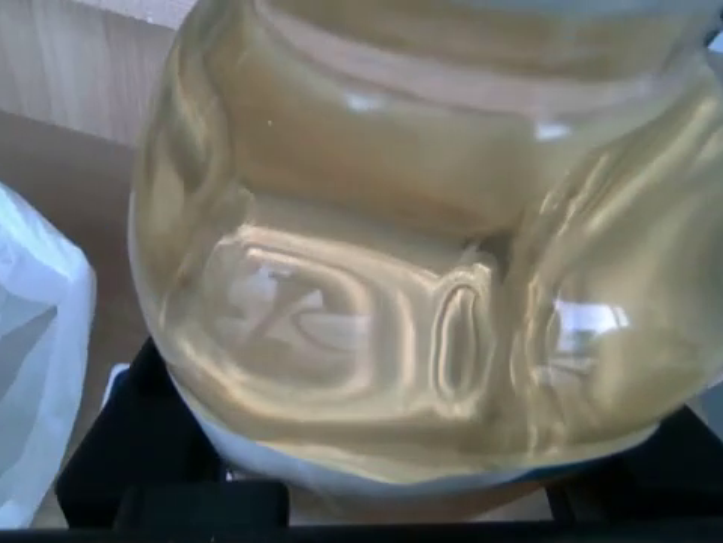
distance camera to the spot at <15, 380>	356 millimeters
distance camera to the spot at <6, 365>	366 millimeters
distance camera to the spot at <20, 231>	357 millimeters
distance camera to the spot at <54, 240>	370 millimeters
distance camera to the spot at <76, 62>	484 millimeters
distance camera to the spot at <15, 118>	536 millimeters
the spot at <32, 127> distance to camera	543 millimeters
